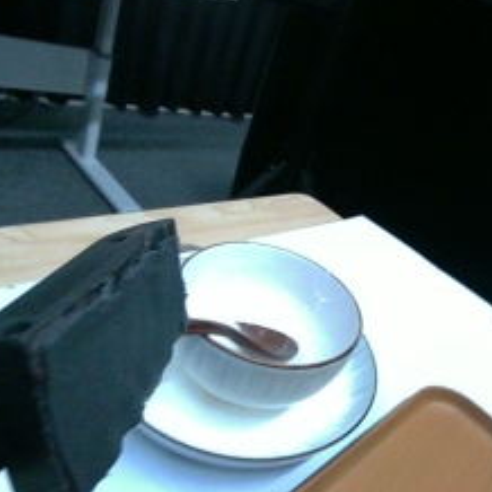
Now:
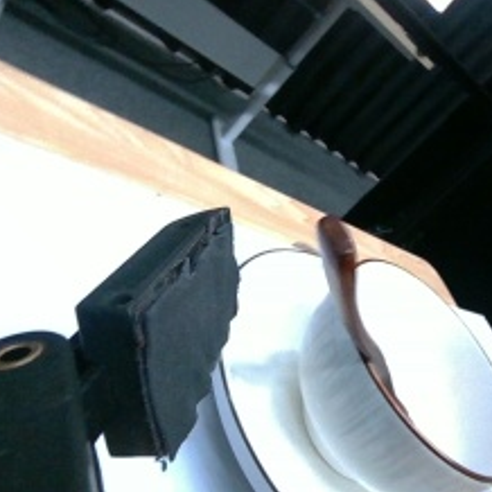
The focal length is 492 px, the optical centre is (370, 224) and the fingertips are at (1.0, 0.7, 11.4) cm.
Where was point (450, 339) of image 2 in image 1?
[295, 273]
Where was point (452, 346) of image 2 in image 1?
[295, 279]
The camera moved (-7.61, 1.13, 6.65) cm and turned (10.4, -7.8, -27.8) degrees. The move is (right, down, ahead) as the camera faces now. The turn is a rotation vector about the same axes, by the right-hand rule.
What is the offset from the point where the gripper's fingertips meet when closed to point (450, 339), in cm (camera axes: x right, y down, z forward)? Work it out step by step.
In image 1: (295, 273)
Lens distortion: small
Without the rotation = (295, 273) rotated by (-10.4, 7.8, 27.8) degrees = (323, 335)
Parallax in x = 323 - 450 = -127 px
Pixels from centre = 323 - 370 = -47 px
Depth = (focal length · move right - pixels from centre · move ahead) / parallax = (492 · (-7.61) - (-47) · 6.65) / (-127) = (-3744.12 - (-312.55)) / (-127) = -3431.57 / (-127) = 27.0 cm
Right of the camera = (x - centre x) · depth / focal length = (450 - 370) · 27.0 / 492 = 4.4 cm
Down from the camera = (y - centre y) · depth / focal length = (339 - 224) · 27.0 / 492 = 6.3 cm
From the fingertips = (right, down, depth) - fingertips = (4.4, 6.3, 27.0) - (1.0, 0.7, 11.4) = (3.4, 5.6, 15.6) cm
Would closing now pinch that exact spot? no
